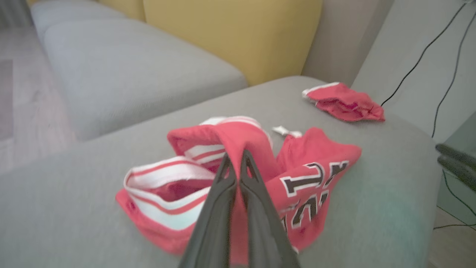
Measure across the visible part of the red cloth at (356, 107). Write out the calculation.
Real size ≈ 20.3 cm
Edge pixels: (311, 88), (384, 120)
Apparent size = √((384 - 311)² + (120 - 88)²) = 80 px
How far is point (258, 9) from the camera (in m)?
0.61
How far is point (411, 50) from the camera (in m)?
0.75
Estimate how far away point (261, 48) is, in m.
0.67
